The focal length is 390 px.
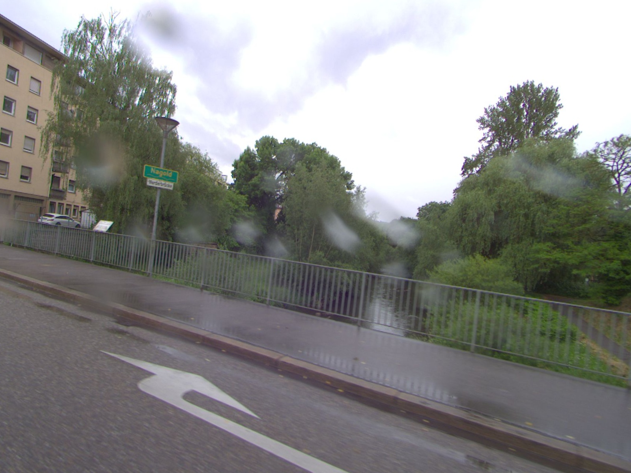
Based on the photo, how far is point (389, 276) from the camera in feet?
24.1

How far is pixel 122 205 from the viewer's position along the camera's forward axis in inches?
1300

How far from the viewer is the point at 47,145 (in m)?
32.9

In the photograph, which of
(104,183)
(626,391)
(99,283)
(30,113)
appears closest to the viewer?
(99,283)

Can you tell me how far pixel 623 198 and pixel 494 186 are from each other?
44.1 feet

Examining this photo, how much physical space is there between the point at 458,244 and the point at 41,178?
47.9m

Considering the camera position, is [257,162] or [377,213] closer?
[377,213]

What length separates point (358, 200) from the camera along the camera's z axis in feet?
139

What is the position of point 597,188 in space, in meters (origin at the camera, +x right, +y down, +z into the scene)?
(30.70, -4.99, 44.40)

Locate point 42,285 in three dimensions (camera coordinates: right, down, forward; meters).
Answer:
(-5.52, 0.95, 7.54)

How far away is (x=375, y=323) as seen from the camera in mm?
7455

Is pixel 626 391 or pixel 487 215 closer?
pixel 626 391

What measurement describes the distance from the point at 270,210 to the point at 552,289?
46.1 m

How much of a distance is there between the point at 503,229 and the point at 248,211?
43.4 meters

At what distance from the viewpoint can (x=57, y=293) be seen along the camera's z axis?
7187 millimetres

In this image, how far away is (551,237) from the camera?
163 ft

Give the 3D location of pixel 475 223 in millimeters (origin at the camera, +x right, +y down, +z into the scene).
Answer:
(18546, -1419, 46643)

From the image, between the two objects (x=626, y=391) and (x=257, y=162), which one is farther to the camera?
(x=257, y=162)

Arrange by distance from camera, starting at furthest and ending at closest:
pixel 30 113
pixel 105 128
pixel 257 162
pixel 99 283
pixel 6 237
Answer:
pixel 257 162 → pixel 30 113 → pixel 105 128 → pixel 6 237 → pixel 99 283

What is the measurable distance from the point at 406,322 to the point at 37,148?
4482 cm

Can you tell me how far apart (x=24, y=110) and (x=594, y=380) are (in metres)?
49.3

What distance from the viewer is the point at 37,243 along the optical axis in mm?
13420

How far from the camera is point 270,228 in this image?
74.3m
